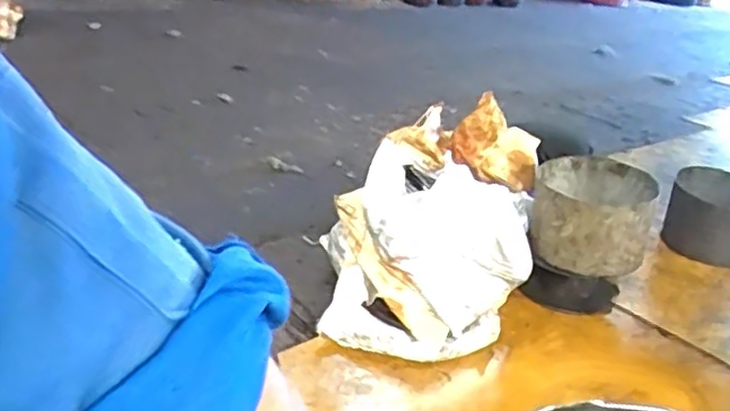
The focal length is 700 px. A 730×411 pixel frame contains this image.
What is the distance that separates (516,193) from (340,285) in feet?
1.69

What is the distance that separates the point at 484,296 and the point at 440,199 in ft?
0.80

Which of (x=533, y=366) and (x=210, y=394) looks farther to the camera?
(x=533, y=366)

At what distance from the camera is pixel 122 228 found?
0.887 feet

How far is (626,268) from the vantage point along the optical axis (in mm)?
1530

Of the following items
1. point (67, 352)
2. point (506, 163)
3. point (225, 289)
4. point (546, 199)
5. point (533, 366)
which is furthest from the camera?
point (506, 163)

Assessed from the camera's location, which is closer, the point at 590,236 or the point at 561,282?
the point at 590,236

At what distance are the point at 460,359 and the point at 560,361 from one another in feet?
0.70

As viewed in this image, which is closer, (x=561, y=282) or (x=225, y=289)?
(x=225, y=289)

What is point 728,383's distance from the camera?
4.511 feet

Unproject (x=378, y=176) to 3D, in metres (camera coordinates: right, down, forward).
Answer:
(0.034, -0.065, 1.589)

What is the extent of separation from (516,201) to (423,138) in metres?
0.28

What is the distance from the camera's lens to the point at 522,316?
5.328 feet

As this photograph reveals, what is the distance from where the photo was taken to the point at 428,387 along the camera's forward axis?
1358 mm

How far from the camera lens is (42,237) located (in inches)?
9.69

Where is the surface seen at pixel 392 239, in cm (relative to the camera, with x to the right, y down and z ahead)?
(6.2, 7.5, 150.5)

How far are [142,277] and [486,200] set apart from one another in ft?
4.56

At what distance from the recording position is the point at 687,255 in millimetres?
1894

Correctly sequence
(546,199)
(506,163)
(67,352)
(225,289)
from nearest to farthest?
(67,352)
(225,289)
(546,199)
(506,163)

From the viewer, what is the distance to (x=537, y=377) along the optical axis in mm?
1396

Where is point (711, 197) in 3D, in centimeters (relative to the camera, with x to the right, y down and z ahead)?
(95.2, -2.4, 182.9)

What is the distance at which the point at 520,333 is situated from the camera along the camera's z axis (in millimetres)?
1582

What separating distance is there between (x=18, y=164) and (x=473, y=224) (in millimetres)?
1353
